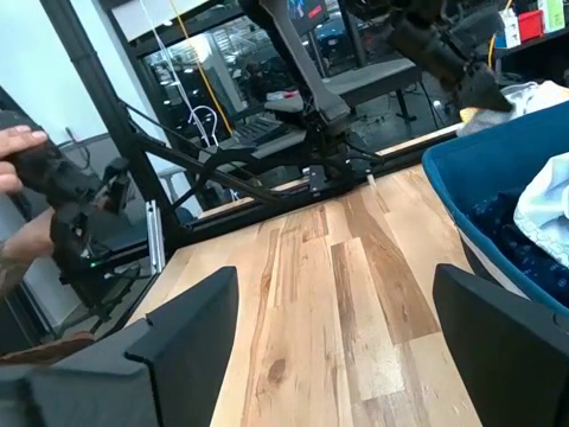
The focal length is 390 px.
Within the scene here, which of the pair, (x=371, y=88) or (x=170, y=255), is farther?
(x=371, y=88)

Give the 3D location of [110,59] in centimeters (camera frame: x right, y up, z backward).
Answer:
(-136.3, 121.1, -309.5)

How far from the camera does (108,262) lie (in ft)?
2.773

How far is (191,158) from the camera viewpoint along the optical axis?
2.482ft

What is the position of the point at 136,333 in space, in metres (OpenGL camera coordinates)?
(-0.025, -0.021, -0.067)

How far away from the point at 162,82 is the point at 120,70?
0.350 m

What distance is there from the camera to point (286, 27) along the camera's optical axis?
679 millimetres

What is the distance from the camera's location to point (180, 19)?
128.55 inches

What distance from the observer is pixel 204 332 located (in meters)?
0.078

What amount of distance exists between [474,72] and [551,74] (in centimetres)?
239.4

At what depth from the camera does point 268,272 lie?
54.9 centimetres

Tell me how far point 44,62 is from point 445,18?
3.062 meters

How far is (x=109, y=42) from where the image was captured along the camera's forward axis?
3.110 meters

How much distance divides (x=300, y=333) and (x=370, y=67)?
128.6cm

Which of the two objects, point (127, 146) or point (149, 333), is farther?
point (127, 146)

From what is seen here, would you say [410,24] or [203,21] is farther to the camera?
[203,21]

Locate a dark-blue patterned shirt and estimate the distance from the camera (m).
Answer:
(566,279), 0.198 m

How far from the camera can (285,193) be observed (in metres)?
0.782
